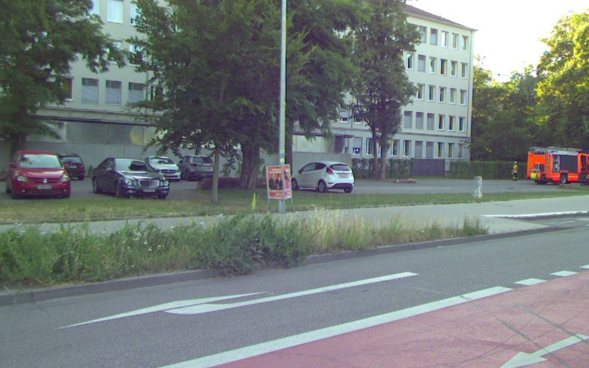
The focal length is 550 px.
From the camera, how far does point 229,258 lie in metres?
7.93

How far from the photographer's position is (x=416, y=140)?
205 ft

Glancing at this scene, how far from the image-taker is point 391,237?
1071 centimetres

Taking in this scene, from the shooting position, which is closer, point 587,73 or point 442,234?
point 442,234

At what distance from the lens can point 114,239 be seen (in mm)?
8035

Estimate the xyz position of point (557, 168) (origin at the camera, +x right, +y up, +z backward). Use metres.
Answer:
(22.75, 1.29, -46.43)

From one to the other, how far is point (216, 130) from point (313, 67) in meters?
8.82

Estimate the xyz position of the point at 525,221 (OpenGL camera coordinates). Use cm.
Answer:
(625, -97, -1458)

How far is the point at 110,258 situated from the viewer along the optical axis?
7637 millimetres

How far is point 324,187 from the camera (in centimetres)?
2551

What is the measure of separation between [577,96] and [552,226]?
52254 mm

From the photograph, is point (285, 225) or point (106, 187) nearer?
point (285, 225)

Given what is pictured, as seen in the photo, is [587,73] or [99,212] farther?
[587,73]

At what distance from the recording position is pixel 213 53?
16.6 m

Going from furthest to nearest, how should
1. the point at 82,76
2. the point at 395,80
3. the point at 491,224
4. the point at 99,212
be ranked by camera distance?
1. the point at 82,76
2. the point at 395,80
3. the point at 491,224
4. the point at 99,212

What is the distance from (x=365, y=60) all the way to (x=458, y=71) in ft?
88.5

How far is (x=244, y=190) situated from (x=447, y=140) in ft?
150

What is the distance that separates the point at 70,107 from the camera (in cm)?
4315

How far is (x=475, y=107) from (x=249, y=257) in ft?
236

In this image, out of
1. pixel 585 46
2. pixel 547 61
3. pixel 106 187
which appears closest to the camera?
pixel 106 187

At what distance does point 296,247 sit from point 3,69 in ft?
82.2

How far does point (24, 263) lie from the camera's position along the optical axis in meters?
6.88

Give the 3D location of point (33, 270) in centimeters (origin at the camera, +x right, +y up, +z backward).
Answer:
(-316, -101, -686)
